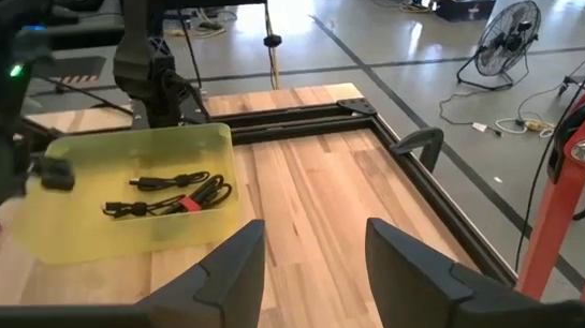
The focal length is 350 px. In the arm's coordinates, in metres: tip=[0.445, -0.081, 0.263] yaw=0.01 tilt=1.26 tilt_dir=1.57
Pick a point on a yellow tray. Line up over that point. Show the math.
Yellow tray: pixel (69, 234)
Spot straight below the gripper: below the picture
Offset right in the picture ≈ -0.242 m
Offset up in the picture ≈ 0.181 m
Picture right, in the arm's axes = (cos(yaw), sin(yaw)) = (cos(0.01), sin(0.01)) = (1.000, 0.010)
Picture up, in the arm's axes = (-sin(yaw), cos(yaw)) = (-0.010, 1.000)
Move = offset right × picture right + offset up × picture up = -0.242 × (1.000, 0.010) + 0.181 × (-0.010, 1.000) = (-0.244, 0.179) m
Goal = tip + move = (0.445, -0.081) + (-0.244, 0.179) = (0.201, 0.098) m
Distance to move = √((-0.244)² + 0.179²) = 0.303 m
Lined up before moving (within 0.02 m)? 0.303 ≥ 0.02, so no
